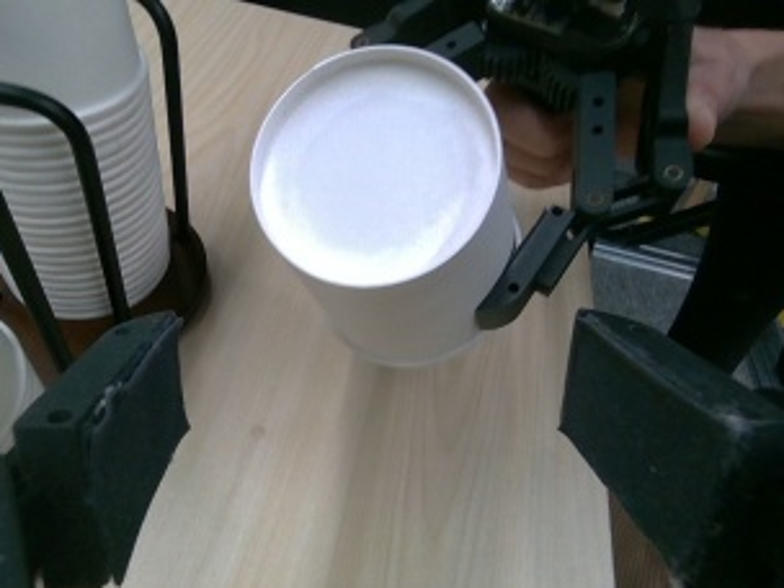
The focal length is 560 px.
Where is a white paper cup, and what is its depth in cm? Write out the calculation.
Position in the image: (377, 179)
Endpoints: (300, 273), (497, 127)
Size in pixels = √((497 - 300)² + (273 - 127)²) = 245 px
True size ≈ 5.1 cm
Distance = focal length · true size / size in pixels = 560 · 5.1 / 245 = 11.7 cm
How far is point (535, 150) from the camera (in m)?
0.21
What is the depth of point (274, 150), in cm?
13.0
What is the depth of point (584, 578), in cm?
21.4
